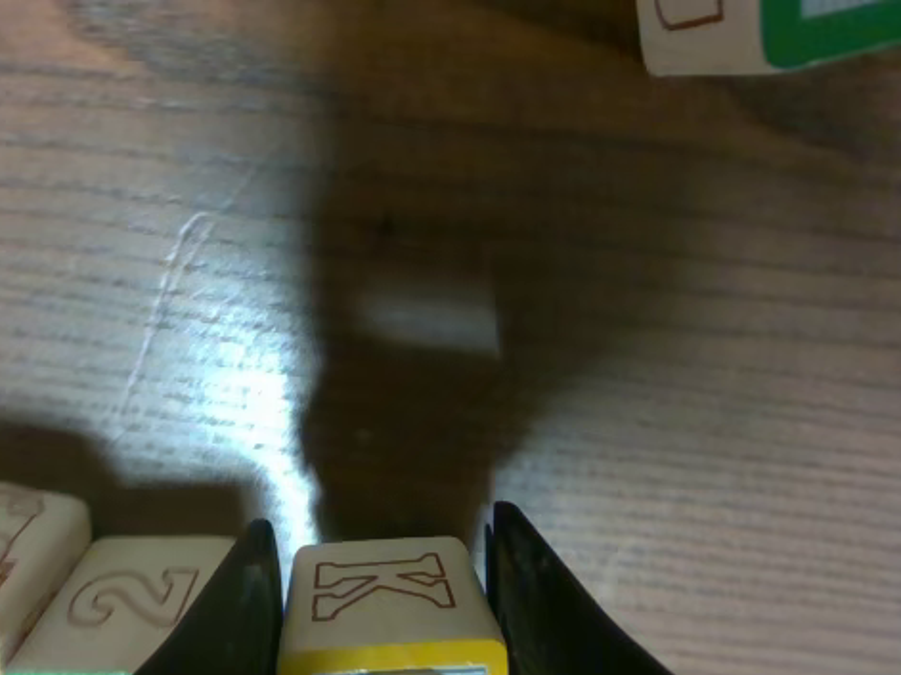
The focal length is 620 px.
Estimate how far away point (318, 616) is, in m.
0.080
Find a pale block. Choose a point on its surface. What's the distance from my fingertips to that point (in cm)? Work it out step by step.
Where the fingertips would meet: pixel (366, 569), depth ≈ 9.5 cm
Pale block: pixel (393, 620), depth ≈ 7.9 cm
Forward = object depth − fingertip depth = 7.9 − 9.5 = -1.6 cm
Right of the fingertips ≈ 0.3 cm
Down from the fingertips ≈ 0.1 cm
Total distance = √(forward² + right² + down²) = √((-1.6)² + 0.3² + 0.1²) = 1.6 cm
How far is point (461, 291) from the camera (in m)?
0.095
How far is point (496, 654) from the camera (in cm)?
7.7
